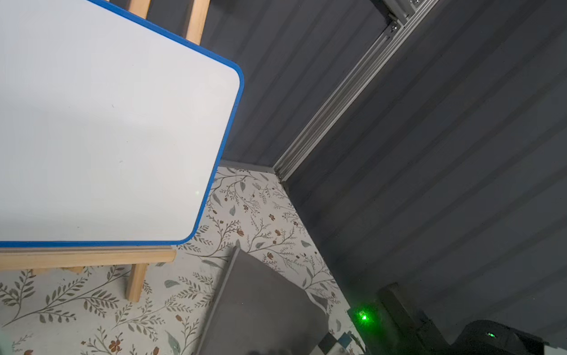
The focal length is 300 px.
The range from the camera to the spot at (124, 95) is 26.6 centimetres.
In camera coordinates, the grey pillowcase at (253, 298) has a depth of 48.3 centimetres.
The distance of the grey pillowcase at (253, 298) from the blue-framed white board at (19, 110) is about 38.3 centimetres.
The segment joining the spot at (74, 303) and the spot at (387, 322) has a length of 35.3 centimetres.
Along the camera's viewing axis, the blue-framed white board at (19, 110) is 22.2 centimetres out.
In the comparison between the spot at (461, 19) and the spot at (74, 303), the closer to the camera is the spot at (74, 303).
